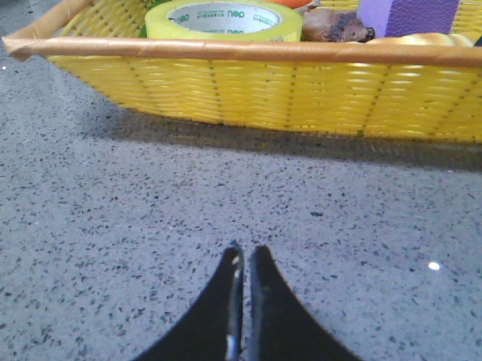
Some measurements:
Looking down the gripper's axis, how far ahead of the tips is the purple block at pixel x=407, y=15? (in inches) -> 9 inches
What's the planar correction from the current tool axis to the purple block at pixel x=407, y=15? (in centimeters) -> 14 centimeters right and 8 centimeters up
